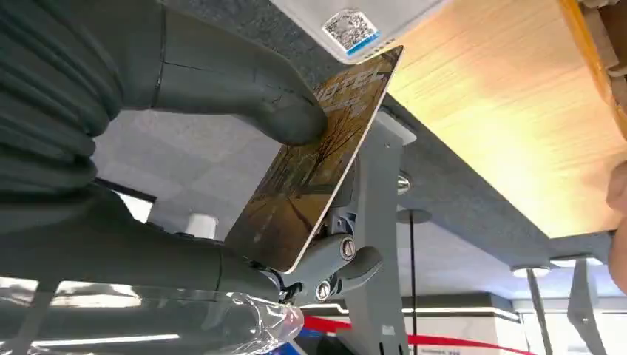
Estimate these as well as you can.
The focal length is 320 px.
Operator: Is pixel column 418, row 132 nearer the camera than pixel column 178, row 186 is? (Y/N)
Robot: Y.
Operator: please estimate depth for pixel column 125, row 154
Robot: 6 feet.
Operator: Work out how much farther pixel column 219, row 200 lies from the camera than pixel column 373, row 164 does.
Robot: 4 feet.
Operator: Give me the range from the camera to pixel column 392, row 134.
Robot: 5 feet.
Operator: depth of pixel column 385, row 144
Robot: 5 feet.
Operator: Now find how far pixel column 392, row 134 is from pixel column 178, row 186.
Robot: 5 feet.
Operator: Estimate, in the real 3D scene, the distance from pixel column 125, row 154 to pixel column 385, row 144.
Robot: 5 feet.
